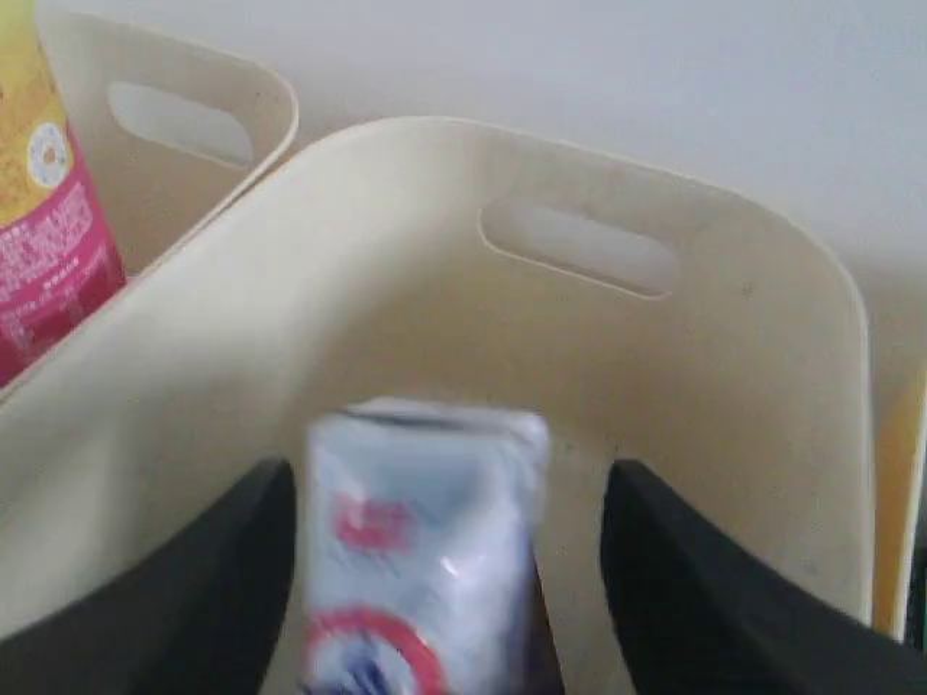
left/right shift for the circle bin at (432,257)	Left: 9 mm
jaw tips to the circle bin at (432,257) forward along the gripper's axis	184 mm
